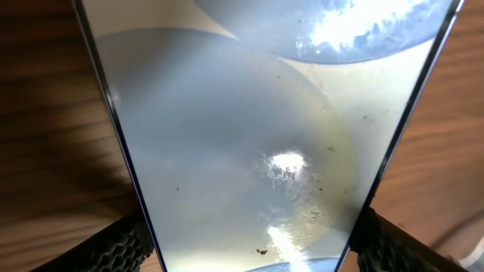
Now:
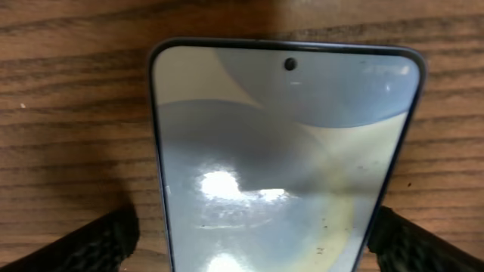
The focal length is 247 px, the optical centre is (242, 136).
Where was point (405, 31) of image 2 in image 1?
out of view
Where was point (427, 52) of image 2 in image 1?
out of view
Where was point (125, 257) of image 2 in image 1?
on the gripper
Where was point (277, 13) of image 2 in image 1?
out of view
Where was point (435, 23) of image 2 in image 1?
out of view
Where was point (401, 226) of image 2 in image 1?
on the gripper
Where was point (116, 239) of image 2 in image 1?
on the gripper
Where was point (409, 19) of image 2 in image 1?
out of view
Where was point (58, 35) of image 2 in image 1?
out of view
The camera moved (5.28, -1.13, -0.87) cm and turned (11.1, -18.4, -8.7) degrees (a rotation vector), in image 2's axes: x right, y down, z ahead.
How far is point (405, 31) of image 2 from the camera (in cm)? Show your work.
In image 1: out of view, so can't triangulate
Depth ~ 6.8 cm
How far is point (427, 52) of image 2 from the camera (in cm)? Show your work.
In image 1: out of view, so can't triangulate
Depth ~ 7.1 cm
